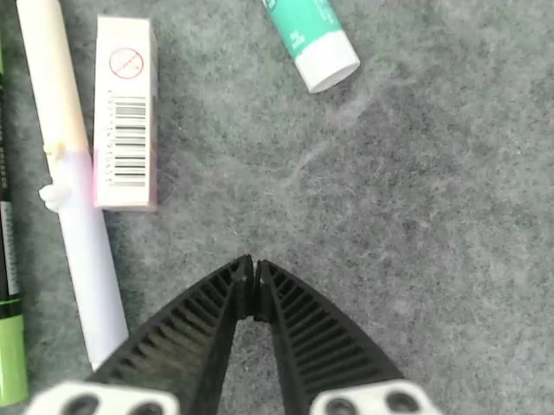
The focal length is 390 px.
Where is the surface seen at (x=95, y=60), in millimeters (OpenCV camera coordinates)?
(-67, -54, 149)

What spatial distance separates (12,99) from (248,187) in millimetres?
92

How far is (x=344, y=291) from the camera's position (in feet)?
0.520

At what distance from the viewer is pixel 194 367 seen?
85 millimetres

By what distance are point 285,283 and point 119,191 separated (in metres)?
0.065

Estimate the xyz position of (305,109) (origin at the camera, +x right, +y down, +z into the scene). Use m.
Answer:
(0.013, -0.039, 0.161)

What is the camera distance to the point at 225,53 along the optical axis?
0.158m

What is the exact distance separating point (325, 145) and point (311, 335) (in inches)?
3.40

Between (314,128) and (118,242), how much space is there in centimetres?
8.9

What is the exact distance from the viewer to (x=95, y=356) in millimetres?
132

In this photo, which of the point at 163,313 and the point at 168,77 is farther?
the point at 168,77

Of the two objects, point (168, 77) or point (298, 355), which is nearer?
point (298, 355)

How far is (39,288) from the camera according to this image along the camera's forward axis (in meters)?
0.141

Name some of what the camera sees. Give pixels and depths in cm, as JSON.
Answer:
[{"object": "eraser", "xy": [125, 112], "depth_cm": 13.8}]

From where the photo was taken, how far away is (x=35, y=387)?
5.44 inches

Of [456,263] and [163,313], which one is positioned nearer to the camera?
[163,313]

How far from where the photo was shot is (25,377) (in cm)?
13.4

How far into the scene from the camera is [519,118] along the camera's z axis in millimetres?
175
